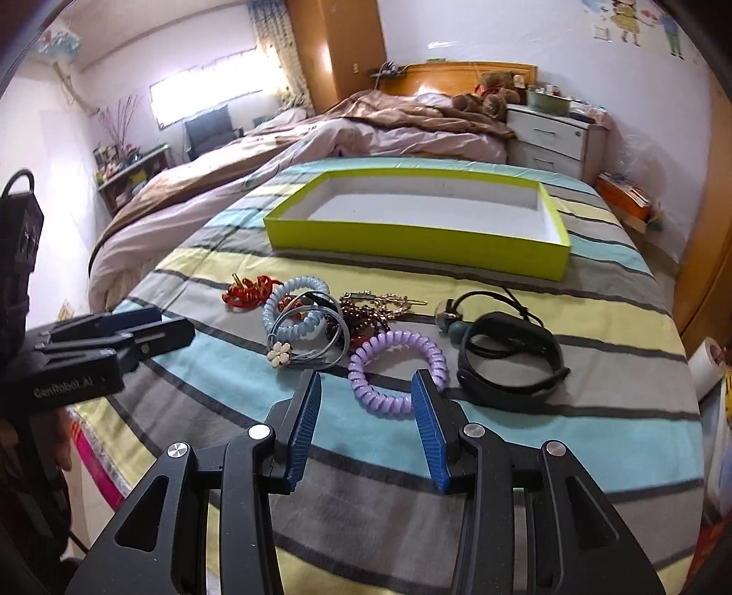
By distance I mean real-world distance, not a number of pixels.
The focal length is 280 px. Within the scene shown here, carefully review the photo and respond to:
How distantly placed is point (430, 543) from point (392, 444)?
5.4 cm

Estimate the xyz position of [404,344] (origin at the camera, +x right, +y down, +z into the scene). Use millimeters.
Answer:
(24, 22, 165)

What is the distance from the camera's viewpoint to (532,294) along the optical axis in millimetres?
185

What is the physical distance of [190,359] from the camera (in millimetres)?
183

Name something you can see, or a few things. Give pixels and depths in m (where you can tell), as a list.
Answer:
- blue spiral band [293,307]
- dark bead string [362,316]
- black wristband [513,366]: 0.147 m
- empty lime-green box [412,247]: 0.222 m
- flower hair tie [280,354]
- purple spiral band [396,371]

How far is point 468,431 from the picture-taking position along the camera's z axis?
75 millimetres

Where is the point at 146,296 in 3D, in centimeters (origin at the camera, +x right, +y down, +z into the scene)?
(-25.1, -1.3, 25.4)

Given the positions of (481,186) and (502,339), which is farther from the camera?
(481,186)

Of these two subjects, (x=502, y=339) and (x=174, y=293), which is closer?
(x=502, y=339)

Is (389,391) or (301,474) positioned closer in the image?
(301,474)

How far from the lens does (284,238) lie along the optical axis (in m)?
0.266

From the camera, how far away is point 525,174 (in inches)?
14.03

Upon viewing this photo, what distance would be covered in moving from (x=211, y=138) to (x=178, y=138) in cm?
40.0

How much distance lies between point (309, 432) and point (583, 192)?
472mm

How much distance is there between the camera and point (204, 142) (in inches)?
77.35

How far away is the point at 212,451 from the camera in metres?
0.070

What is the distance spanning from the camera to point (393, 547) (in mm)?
88

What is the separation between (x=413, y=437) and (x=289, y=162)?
751 millimetres
